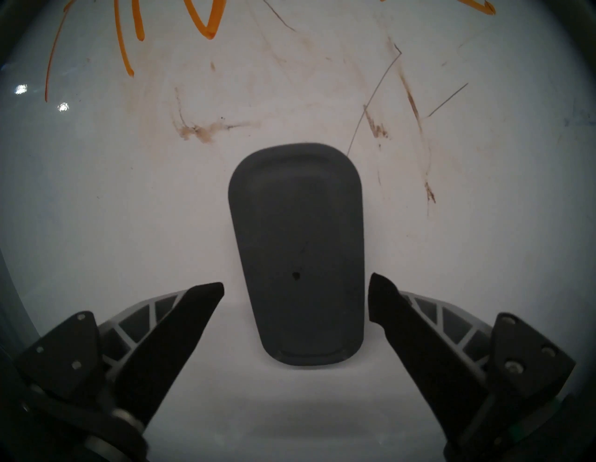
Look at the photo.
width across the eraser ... 5.9 centimeters.
